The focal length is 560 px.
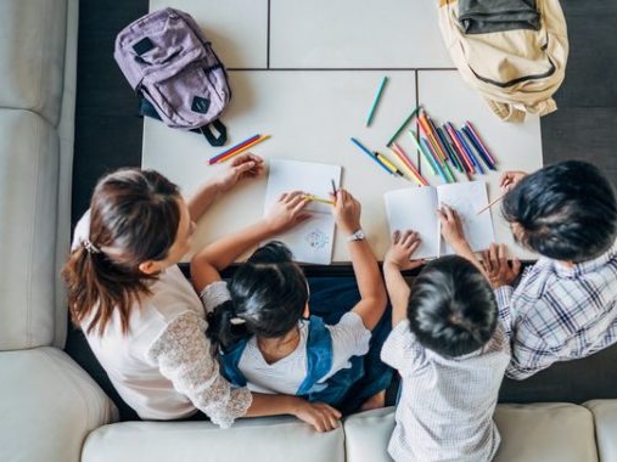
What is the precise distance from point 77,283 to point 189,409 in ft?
1.85

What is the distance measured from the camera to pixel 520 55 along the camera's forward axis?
149cm

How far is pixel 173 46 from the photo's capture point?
1.57m

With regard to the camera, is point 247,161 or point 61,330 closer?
point 247,161

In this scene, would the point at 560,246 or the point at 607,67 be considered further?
the point at 607,67

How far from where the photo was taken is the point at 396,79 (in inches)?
61.4

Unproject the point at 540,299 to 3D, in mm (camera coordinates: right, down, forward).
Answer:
(549, 162, 1288)

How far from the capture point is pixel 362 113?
154cm

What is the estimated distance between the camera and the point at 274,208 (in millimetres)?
1503

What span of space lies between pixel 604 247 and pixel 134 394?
1.19 m

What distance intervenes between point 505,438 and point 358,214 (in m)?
0.69

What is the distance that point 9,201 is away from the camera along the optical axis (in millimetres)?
1599

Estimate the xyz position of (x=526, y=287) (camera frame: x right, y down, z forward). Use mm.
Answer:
(554, 144, 1391)

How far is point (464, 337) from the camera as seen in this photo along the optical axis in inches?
41.9

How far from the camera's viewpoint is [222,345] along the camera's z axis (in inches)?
54.2

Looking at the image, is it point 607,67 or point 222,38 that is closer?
point 222,38

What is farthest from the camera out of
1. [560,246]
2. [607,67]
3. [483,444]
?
[607,67]

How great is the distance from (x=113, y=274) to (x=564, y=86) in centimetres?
174

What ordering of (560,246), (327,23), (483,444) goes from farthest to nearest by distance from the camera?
1. (327,23)
2. (483,444)
3. (560,246)

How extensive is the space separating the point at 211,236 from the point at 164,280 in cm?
19

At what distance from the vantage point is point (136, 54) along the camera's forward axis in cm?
161

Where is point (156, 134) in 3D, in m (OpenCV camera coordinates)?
(-0.41, -0.26, 1.56)

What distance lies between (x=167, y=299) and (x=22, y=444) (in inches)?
20.3
